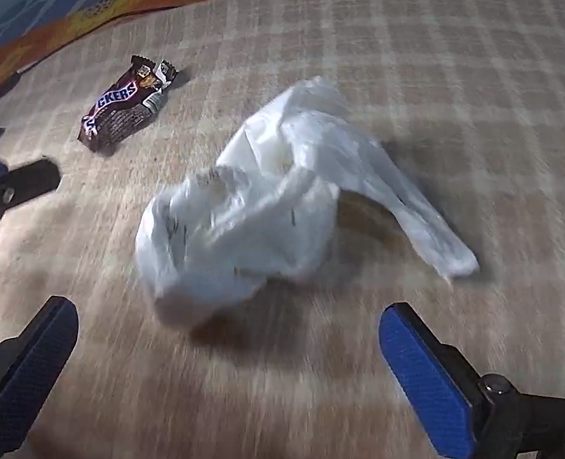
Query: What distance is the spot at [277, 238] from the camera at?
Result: 15.3 centimeters
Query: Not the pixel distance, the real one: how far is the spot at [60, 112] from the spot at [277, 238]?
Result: 25.1 centimeters
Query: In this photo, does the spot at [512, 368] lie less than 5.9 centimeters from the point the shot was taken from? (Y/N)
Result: N
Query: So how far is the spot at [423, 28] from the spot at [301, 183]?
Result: 18.3 centimeters
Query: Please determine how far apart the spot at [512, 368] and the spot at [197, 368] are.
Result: 14.1 centimeters
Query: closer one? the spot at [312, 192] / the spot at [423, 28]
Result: the spot at [312, 192]
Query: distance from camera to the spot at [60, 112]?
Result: 27.7 centimeters
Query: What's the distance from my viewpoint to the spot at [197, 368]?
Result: 16.1 centimeters
